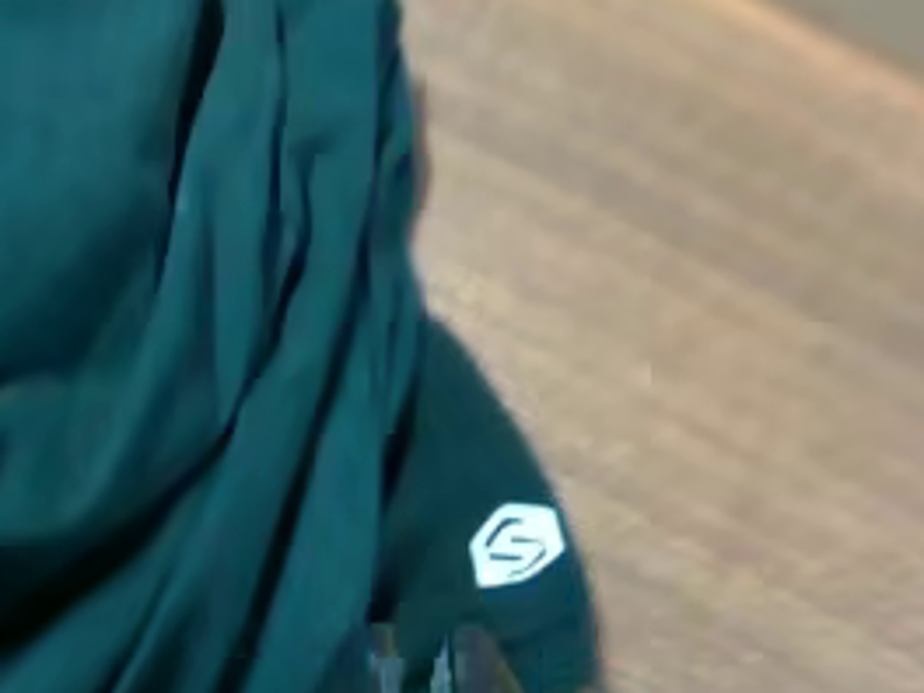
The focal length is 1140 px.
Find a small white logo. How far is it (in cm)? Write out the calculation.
Pixel: (516, 544)
Endpoints: (474, 553), (562, 531)
Apparent span = √((562 - 474)² + (553 - 531)²) = 91 px
Physical span ≈ 1.9 cm
Depth = focal length · physical span / apparent span = 1140 · 1.9 / 91 = 23.8 cm
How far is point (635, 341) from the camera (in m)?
0.285
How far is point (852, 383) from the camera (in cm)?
28.8
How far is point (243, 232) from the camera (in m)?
0.223
